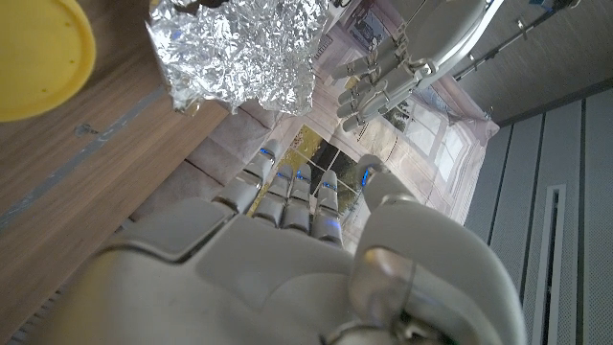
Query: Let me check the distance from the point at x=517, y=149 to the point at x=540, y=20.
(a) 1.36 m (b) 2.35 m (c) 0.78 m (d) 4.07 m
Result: c
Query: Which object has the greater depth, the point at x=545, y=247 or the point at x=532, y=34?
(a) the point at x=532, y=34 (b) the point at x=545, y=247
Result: a
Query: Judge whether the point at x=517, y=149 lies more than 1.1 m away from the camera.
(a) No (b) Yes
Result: b
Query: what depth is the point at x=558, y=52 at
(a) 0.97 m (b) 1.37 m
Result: b
